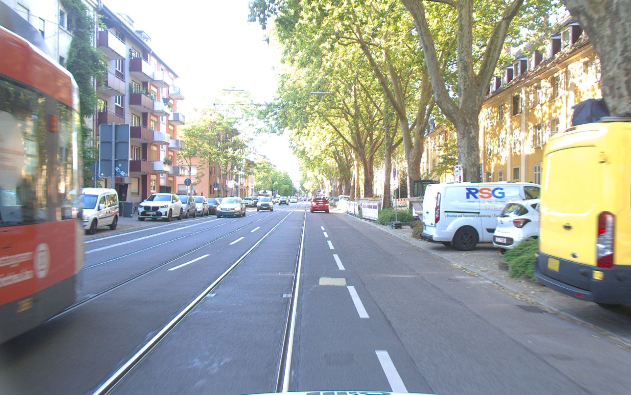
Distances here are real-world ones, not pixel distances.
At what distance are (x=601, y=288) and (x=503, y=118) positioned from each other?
43.8m

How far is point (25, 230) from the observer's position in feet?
16.3

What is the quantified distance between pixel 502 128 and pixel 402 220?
75.5 feet

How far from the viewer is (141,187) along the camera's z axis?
49713 millimetres

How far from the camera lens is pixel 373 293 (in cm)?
844

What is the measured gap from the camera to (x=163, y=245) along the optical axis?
16.2 m

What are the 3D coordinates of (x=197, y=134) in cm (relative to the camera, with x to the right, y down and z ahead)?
(-1639, -753, 7049)

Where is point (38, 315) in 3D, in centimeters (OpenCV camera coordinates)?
(-274, 112, 515)

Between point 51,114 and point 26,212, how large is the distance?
42.1 inches

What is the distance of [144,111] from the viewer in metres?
49.4

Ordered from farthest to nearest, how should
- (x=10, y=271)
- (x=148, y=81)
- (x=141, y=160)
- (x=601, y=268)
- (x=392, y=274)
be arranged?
(x=148, y=81) > (x=141, y=160) > (x=392, y=274) > (x=601, y=268) > (x=10, y=271)

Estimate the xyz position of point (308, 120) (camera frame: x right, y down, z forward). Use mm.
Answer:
(-1166, -6578, 50046)

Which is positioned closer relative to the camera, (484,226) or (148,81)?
(484,226)

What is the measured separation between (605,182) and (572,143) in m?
0.89

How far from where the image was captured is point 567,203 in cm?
713

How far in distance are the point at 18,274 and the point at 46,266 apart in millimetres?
554

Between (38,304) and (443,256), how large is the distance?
11236mm

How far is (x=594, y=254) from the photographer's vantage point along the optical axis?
21.0 feet

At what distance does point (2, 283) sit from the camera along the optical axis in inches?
179

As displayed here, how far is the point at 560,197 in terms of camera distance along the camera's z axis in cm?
735

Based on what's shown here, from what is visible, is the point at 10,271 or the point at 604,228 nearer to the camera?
the point at 10,271

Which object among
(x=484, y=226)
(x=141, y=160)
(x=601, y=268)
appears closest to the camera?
(x=601, y=268)

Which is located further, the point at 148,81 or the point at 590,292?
the point at 148,81
